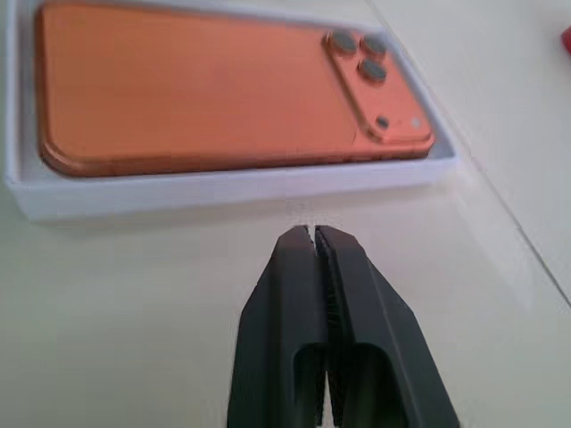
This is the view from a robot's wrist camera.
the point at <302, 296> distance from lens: 65 millimetres.
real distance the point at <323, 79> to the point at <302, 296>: 149 millimetres.
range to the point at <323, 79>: 186 millimetres.
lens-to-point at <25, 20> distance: 146 millimetres.
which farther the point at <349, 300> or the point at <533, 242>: The point at <533, 242>.
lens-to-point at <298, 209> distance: 160 millimetres.
